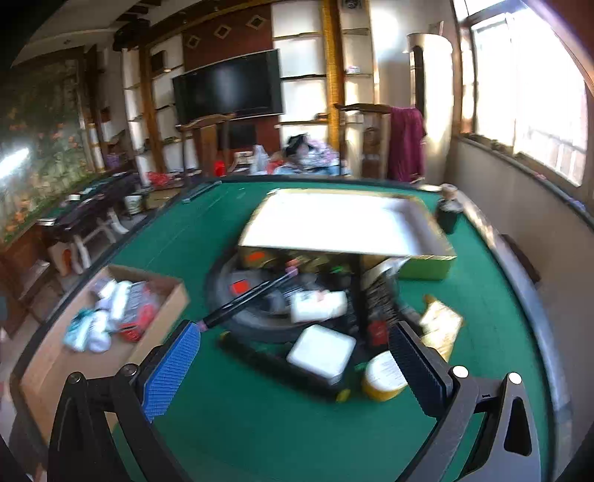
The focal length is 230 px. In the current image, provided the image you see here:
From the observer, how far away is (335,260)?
0.31 metres

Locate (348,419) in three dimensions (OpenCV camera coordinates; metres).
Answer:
(0.050, 0.148, 0.163)

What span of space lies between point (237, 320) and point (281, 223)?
9.17 inches

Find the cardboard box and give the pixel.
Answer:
[55,366]

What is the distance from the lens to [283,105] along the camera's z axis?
1.80 meters

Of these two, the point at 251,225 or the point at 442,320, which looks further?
the point at 251,225

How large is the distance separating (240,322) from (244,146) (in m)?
2.34

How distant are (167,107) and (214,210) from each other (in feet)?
8.49

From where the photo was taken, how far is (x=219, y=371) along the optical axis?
0.694ft

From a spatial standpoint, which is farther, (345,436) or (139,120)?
(139,120)

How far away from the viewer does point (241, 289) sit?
309 millimetres

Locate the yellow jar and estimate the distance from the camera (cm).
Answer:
(382, 376), 16.4 cm

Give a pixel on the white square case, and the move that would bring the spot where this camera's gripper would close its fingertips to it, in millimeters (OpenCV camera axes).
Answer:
(320,350), offset (25, 54, 74)

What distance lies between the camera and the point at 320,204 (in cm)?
49.0

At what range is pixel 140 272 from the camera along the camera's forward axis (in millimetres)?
284

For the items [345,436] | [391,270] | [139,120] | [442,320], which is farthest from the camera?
[139,120]

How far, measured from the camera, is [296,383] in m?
0.20

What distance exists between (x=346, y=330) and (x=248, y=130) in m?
2.36

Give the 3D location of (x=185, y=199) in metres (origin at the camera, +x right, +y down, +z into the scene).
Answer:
(-0.316, -0.164, 0.600)

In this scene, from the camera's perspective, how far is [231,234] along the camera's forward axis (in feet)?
1.42
